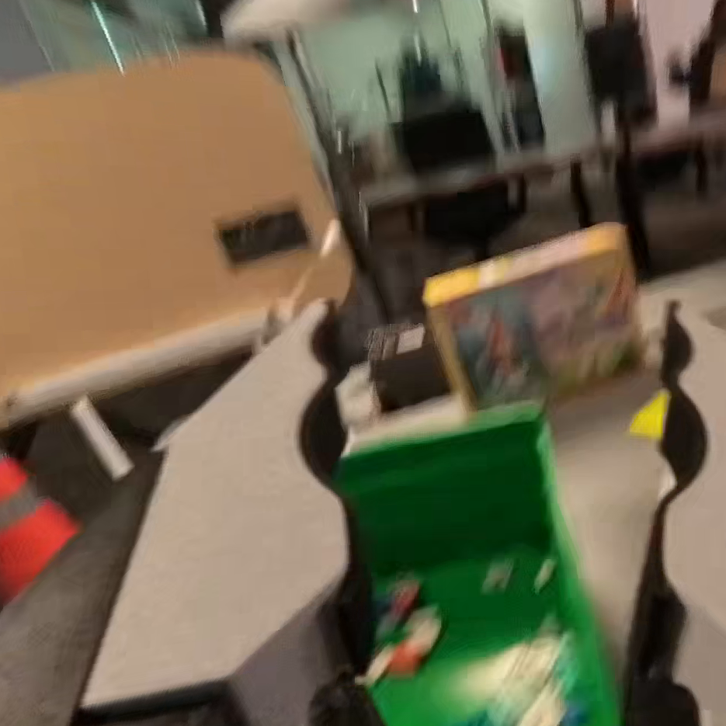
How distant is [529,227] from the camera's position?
4.74 meters

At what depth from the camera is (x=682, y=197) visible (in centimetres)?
421.0

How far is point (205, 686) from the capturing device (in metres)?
0.07

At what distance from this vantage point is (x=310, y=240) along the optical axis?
56.0 centimetres

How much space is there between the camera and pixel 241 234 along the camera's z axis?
21.88 inches

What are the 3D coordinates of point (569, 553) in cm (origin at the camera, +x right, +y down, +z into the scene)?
(9.0, 8.2, 25.2)

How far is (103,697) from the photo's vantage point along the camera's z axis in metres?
0.07

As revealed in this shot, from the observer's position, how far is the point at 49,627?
76mm

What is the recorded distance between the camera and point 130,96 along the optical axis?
55.1 centimetres

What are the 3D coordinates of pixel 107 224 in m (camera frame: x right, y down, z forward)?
(-0.184, -0.107, 0.550)

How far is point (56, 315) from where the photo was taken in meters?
0.55

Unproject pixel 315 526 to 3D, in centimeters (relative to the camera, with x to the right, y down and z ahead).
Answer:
(-0.4, 2.1, 8.2)
